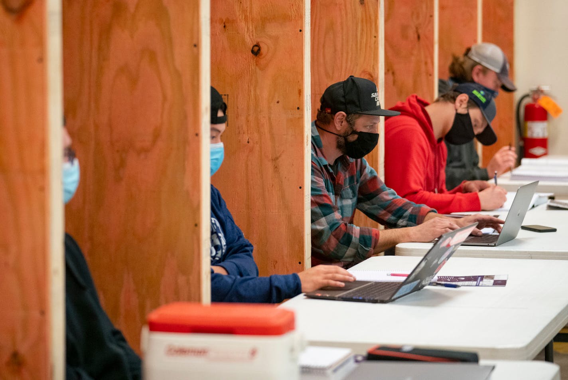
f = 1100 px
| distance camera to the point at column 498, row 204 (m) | 4.61 |
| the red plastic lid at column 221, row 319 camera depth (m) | 2.06 |
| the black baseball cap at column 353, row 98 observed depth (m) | 4.00 |
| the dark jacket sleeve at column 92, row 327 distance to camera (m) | 2.46 |
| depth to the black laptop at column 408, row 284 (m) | 2.88 |
